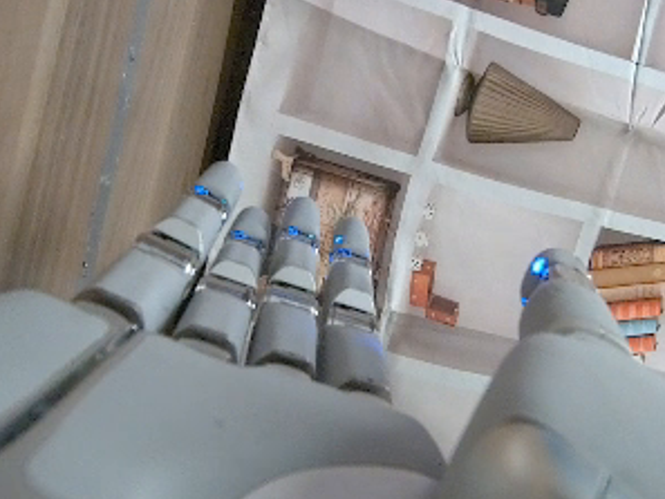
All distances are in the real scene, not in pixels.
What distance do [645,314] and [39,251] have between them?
573 mm

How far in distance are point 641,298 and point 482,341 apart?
0.638 ft

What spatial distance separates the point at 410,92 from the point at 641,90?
0.254 metres

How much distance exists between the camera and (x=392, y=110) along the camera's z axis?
492 mm

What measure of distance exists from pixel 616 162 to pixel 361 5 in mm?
310

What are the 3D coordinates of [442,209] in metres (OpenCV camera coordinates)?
(0.118, -0.039, 0.513)

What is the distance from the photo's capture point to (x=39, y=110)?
0.665ft

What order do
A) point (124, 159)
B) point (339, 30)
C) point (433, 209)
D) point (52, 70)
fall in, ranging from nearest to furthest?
point (52, 70) → point (124, 159) → point (339, 30) → point (433, 209)

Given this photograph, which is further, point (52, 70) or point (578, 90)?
point (578, 90)

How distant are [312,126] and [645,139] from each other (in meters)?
0.359

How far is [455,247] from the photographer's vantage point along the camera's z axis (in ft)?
1.697

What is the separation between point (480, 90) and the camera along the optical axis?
0.490 meters

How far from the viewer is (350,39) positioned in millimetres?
477

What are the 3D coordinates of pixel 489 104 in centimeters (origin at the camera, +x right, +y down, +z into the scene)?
(16.2, -13.8, 49.3)

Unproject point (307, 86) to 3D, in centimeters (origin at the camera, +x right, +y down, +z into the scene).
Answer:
(-2.1, -14.6, 48.2)

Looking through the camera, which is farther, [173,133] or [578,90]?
[578,90]

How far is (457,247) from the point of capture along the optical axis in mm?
517

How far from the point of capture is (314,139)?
19.33 inches

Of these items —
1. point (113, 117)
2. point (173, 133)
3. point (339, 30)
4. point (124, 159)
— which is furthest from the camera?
point (339, 30)

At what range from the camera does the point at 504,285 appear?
0.520 metres

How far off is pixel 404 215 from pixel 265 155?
15.0 cm

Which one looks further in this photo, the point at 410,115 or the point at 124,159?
the point at 410,115

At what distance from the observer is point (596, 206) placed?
518mm
